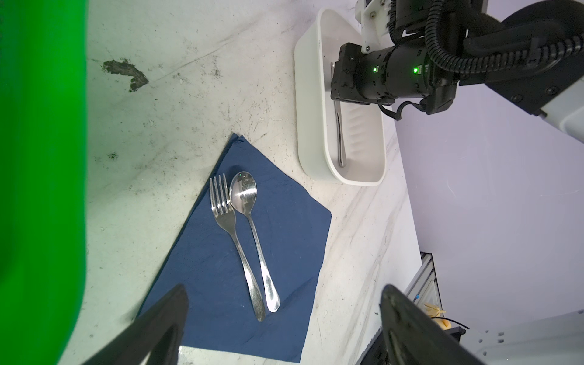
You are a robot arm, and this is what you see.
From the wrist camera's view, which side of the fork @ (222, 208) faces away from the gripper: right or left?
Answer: Left.
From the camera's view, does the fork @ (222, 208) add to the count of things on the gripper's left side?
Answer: Yes.
